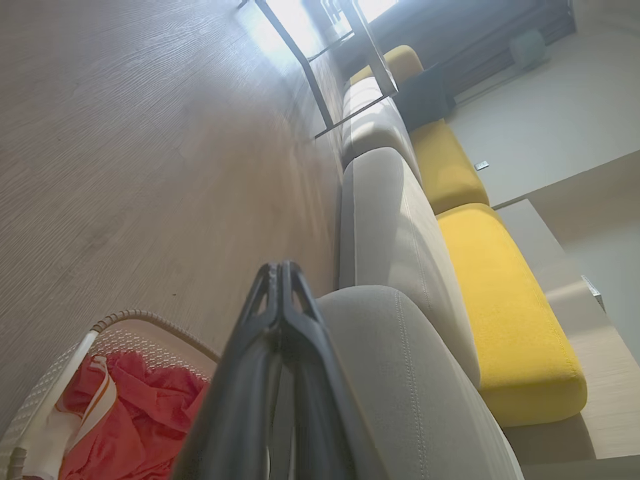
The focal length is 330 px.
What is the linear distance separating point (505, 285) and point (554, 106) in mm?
1960

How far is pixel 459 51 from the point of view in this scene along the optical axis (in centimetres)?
328.2

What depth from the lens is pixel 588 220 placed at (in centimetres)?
228.8

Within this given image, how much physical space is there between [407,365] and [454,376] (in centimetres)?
17.9

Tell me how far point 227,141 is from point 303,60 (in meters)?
0.904

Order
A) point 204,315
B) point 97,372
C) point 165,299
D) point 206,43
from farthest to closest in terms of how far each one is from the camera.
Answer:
1. point 206,43
2. point 204,315
3. point 165,299
4. point 97,372

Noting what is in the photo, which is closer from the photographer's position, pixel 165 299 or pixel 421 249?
pixel 165 299

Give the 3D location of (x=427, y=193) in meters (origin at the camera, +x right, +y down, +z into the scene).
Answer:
(0.668, -0.295, 2.109)

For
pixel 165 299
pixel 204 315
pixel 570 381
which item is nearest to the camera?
pixel 165 299

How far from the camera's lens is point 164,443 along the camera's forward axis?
0.416m

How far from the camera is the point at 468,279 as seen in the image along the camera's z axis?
1.615 meters

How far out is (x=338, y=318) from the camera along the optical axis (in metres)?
0.723

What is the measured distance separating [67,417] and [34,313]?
154mm

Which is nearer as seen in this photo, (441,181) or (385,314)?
(385,314)

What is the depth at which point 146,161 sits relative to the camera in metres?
0.665

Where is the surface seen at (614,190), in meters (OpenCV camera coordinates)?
(1.891, -0.320, 2.200)

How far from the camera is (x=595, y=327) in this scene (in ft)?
5.459

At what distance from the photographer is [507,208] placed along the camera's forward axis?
223.2cm

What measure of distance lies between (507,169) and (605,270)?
0.877m

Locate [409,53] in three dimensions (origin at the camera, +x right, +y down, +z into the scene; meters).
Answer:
(0.725, -1.526, 2.654)

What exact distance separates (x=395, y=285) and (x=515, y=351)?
70.1 centimetres

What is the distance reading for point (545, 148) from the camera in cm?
240.7

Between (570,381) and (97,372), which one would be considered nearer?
(97,372)
